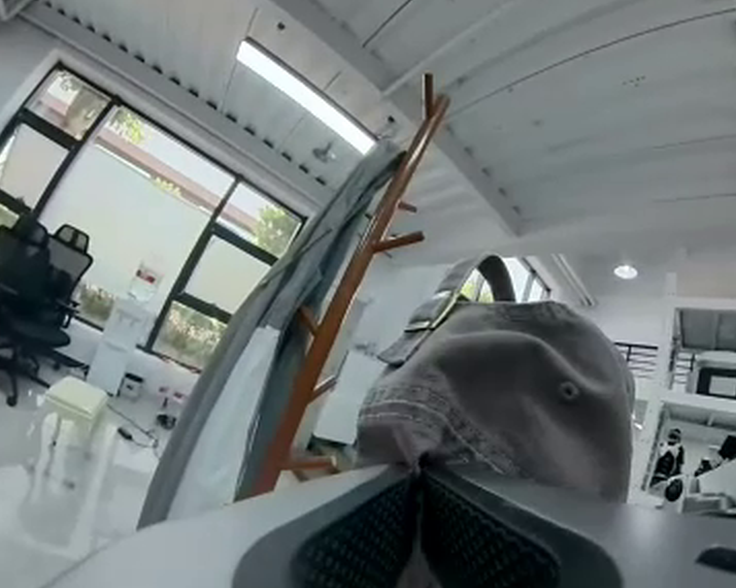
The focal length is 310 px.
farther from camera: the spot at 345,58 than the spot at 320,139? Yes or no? No
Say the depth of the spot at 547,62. About 4.3 ft
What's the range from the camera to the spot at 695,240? About 4.8 ft
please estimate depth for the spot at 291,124 About 9.5 ft
